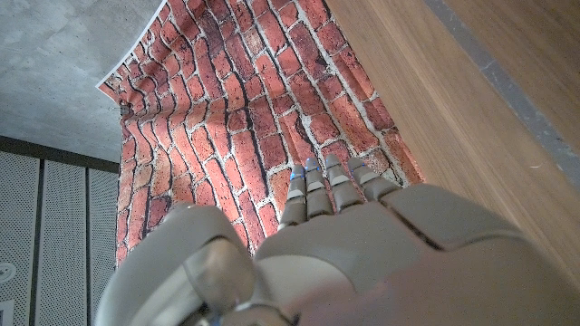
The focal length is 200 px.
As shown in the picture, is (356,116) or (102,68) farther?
(102,68)

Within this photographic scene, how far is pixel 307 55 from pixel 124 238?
736 millimetres

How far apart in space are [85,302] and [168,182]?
0.96 meters

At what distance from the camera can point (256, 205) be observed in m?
0.48

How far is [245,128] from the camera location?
552 mm

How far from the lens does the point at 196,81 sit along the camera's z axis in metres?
0.76

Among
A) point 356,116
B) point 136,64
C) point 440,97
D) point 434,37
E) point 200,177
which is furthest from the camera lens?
point 136,64

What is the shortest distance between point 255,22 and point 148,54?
45.4 cm

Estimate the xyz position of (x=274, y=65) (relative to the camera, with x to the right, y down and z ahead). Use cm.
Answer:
(-3.8, -31.1, 66.4)

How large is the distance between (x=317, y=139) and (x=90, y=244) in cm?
142.3

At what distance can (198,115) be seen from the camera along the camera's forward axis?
0.65 meters

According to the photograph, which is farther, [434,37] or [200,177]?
[200,177]

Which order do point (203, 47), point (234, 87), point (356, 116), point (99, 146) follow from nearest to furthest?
point (356, 116) → point (234, 87) → point (203, 47) → point (99, 146)

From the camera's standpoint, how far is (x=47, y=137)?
1094mm

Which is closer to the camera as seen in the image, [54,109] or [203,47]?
[203,47]

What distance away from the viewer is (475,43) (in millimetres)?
199

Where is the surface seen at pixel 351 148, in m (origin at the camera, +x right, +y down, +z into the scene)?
(0.146, -0.042, 0.449)

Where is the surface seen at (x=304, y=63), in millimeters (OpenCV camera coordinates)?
(60, -300, 628)

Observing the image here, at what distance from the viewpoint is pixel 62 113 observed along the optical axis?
1002 mm

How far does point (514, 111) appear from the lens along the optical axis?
188 millimetres

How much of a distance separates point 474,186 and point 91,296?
1612 millimetres

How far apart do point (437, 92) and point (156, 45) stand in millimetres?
933

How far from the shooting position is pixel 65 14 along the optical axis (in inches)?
27.39
